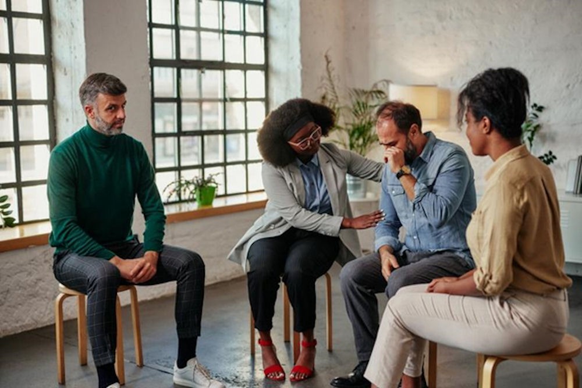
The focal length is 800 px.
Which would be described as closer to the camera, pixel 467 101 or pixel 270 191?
pixel 467 101

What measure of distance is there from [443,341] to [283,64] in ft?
13.5

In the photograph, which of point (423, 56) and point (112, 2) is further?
point (423, 56)

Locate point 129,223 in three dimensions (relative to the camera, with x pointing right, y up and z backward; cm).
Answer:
(-79, -14, -392)

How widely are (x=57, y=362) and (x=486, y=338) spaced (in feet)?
7.06

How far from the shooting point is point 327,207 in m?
3.94

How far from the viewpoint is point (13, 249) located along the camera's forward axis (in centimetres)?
452

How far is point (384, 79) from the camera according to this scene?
22.3 feet

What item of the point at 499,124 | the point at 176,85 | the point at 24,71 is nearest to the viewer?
the point at 499,124

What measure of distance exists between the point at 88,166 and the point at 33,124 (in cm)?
141

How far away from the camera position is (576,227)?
5.56 m

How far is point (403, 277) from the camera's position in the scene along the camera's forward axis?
328 cm

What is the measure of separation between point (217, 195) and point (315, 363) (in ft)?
7.93

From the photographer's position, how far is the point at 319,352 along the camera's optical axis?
416cm

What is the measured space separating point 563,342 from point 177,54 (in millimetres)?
3832

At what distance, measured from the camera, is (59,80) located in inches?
196

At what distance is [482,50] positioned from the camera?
20.5ft

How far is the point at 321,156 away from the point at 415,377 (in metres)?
1.32

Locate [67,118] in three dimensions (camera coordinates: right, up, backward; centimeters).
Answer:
(-138, 46, -496)

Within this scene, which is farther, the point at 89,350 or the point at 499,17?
the point at 499,17

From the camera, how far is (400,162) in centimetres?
340

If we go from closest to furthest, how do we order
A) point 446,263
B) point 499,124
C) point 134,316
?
1. point 499,124
2. point 446,263
3. point 134,316

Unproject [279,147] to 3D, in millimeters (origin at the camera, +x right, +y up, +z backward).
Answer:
(-58, 226, -3895)
